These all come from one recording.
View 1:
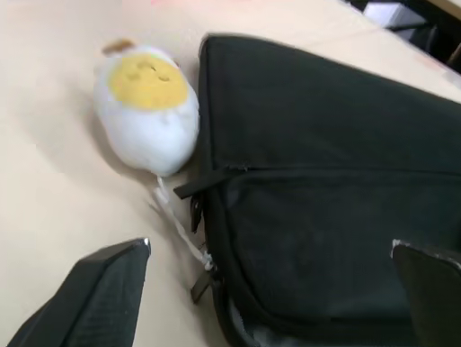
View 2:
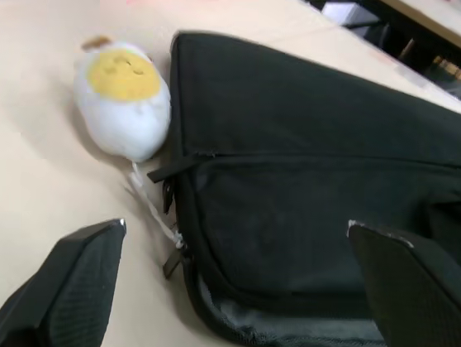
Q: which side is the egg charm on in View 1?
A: left
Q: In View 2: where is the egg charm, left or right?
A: left
